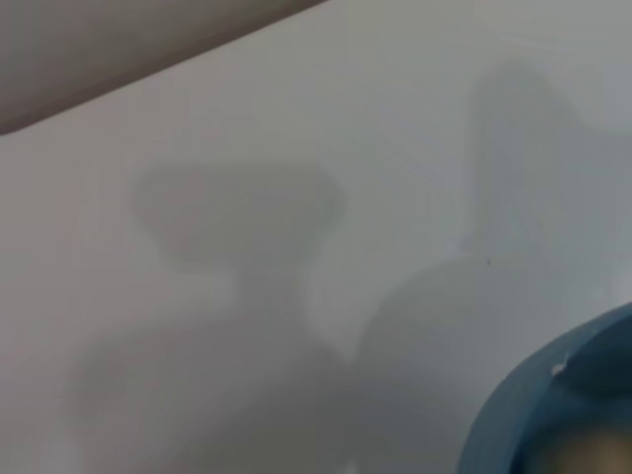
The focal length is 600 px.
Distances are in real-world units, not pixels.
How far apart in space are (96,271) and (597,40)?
12.60 inches

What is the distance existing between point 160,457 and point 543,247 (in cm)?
21.6

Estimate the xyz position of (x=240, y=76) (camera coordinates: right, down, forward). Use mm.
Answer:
(-39, -93, 344)

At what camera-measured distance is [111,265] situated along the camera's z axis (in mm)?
298

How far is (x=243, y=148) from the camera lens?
1.073 ft

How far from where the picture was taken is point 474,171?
331 mm

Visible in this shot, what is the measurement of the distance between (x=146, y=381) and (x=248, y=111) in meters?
0.154

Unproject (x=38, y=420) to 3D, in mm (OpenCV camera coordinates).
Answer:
(-121, 81, 271)

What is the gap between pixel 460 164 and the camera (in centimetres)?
33.2

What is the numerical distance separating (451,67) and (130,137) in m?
0.188

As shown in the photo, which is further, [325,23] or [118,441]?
[325,23]

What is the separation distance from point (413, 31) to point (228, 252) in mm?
177

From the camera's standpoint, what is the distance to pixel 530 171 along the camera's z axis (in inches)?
13.14

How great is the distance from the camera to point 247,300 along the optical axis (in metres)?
0.297

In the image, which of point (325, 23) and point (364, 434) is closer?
point (364, 434)

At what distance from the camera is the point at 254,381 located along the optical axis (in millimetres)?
283

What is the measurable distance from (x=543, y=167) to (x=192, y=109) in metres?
0.197

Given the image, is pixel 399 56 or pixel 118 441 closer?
pixel 118 441

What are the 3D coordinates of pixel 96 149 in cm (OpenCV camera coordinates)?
(-11.3, -4.8, 32.1)

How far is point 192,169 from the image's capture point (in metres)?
0.320

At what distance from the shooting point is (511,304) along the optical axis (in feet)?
1.002
